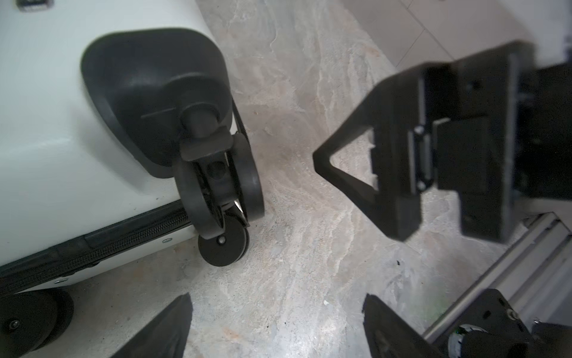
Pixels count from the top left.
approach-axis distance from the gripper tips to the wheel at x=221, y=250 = 0.136 m
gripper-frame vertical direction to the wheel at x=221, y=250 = down
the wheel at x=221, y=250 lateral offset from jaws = left: 0.069 m
